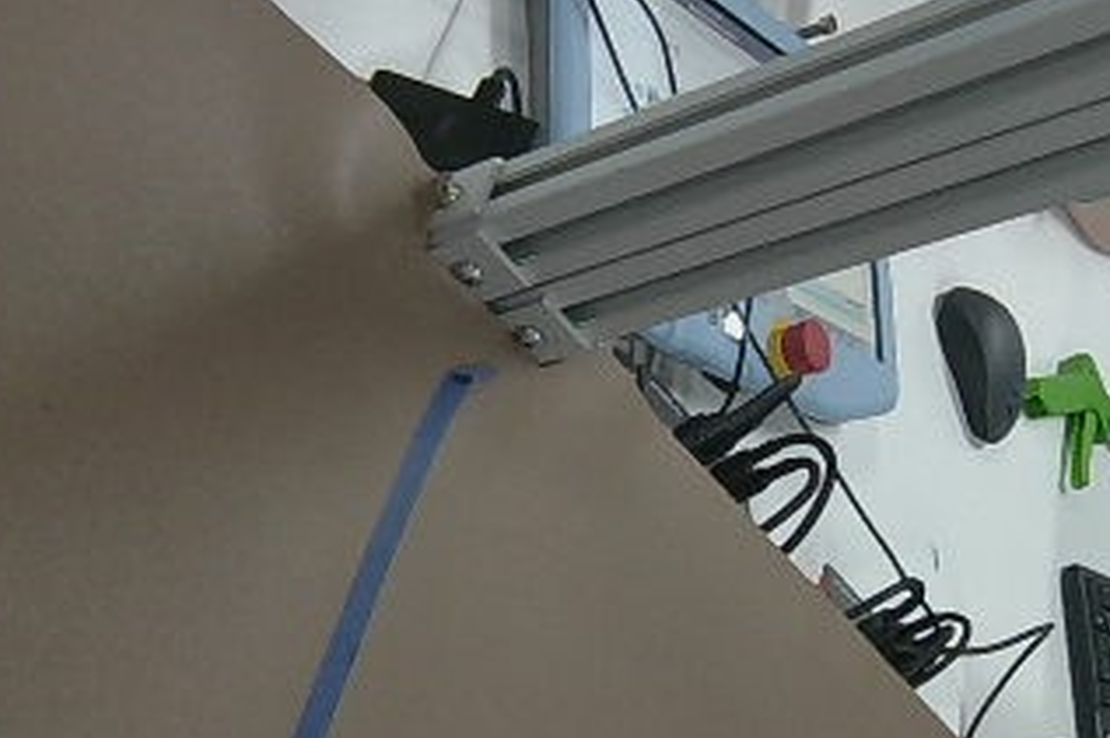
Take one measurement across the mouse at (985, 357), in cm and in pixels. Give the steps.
Real size ~ 10.4 cm
Edges: (966, 287), (1007, 432)
Apparent size = sqrt((1007 - 966)**2 + (432 - 287)**2) = 151 px
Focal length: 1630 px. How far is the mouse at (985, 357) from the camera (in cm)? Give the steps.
Depth = focal length * real size / apparent size = 1630 * 10.4 / 151 = 112.3 cm
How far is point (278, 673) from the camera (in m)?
0.440
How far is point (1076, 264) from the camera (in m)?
1.359
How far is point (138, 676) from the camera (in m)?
0.403
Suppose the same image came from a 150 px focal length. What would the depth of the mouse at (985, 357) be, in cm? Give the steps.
Depth = focal length * real size / apparent size = 150 * 10.4 / 151 = 10.3 cm
